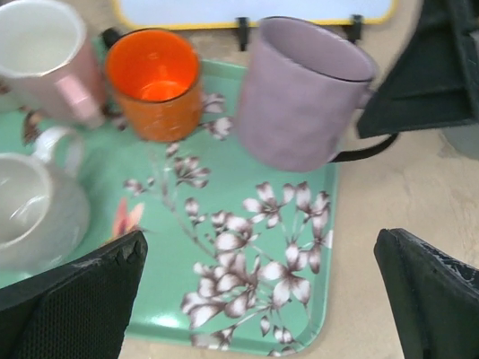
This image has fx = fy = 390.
- When the lilac mug at pixel [311, 72] is spotted after the white mug at pixel [13, 204] during a straight side-to-side glance across the photo, toward which side, left or right, is the glance moving?
- Right
- To line the white mug at pixel [13, 204] up vertically with the lilac mug at pixel [311, 72] in the picture, must the white mug at pixel [13, 204] slide to the left?
- No
